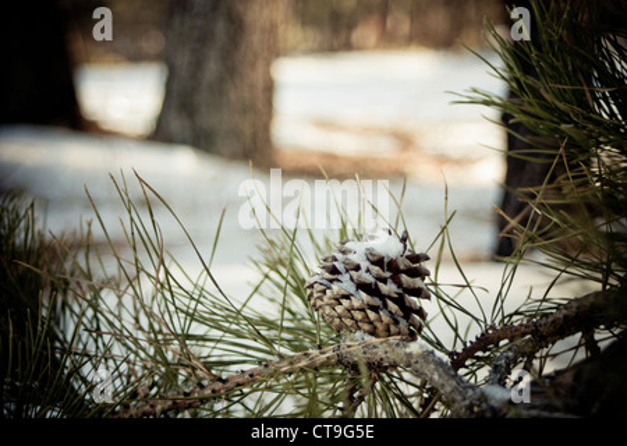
Wider than 100 millimeters? I mean the snow-covered pine cone at pixel (372,287). Return a boolean.
Answer: false
Calculate the distance from the snow-covered pine cone at pixel (372,287) to the thin branch at pixel (337,356). [mm]
Answer: 39 millimeters
